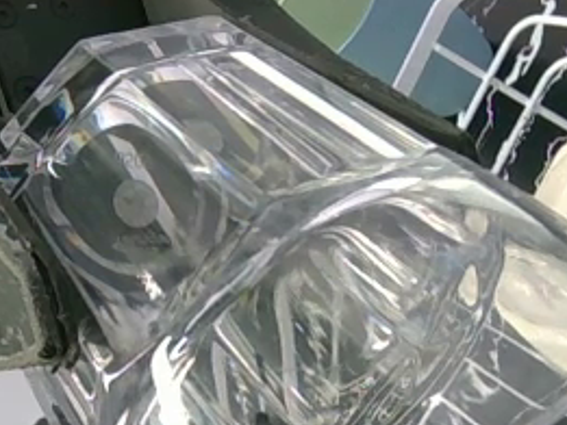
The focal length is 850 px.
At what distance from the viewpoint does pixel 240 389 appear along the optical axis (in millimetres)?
107

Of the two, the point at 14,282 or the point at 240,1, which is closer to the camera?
the point at 14,282

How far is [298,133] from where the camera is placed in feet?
0.44

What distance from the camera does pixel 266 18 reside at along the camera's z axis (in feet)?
0.62

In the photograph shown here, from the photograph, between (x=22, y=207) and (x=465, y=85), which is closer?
(x=22, y=207)

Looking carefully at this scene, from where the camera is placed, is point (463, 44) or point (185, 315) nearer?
point (185, 315)

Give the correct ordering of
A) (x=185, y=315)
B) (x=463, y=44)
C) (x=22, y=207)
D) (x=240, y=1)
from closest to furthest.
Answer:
(x=185, y=315), (x=22, y=207), (x=240, y=1), (x=463, y=44)

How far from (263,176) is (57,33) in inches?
3.66

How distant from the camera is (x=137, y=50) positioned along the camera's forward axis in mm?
153

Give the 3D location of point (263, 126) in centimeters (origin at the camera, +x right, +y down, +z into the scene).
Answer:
(-0.3, -1.3, 13.5)

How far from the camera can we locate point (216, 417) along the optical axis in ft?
0.35

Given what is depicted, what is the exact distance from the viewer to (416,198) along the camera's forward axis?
0.392 ft

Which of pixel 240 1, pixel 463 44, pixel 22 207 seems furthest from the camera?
pixel 463 44

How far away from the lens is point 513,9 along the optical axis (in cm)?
54.6

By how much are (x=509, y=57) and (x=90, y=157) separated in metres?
0.44

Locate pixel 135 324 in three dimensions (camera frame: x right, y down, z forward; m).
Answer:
(-0.020, 0.015, 0.111)

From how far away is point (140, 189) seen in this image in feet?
0.41

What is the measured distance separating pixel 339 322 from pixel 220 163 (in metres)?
0.03

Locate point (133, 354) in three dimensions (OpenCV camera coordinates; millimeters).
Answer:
(-20, 19, 109)

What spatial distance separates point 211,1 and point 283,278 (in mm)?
96

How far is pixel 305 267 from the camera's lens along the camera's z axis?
0.11m

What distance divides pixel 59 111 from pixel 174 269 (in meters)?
0.04
